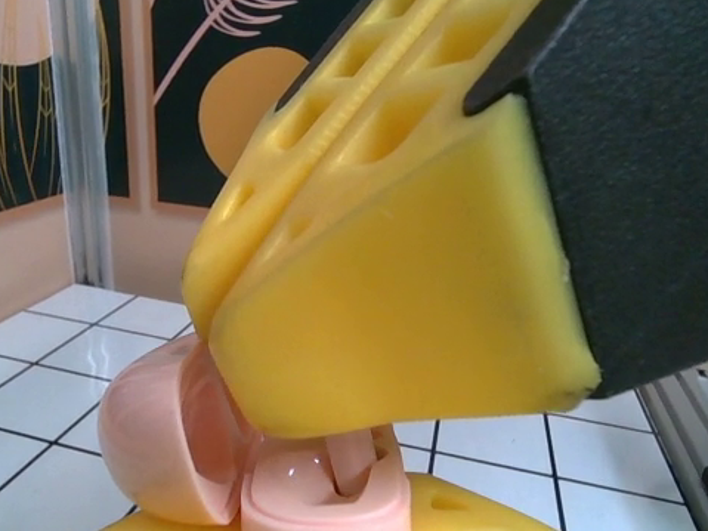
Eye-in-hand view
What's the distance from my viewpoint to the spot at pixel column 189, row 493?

63mm

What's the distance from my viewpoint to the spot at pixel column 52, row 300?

707mm

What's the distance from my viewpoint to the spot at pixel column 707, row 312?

66mm

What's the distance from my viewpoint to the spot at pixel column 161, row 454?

62mm

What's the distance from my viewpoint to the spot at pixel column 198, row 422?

67mm

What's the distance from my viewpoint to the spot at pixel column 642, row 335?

62mm

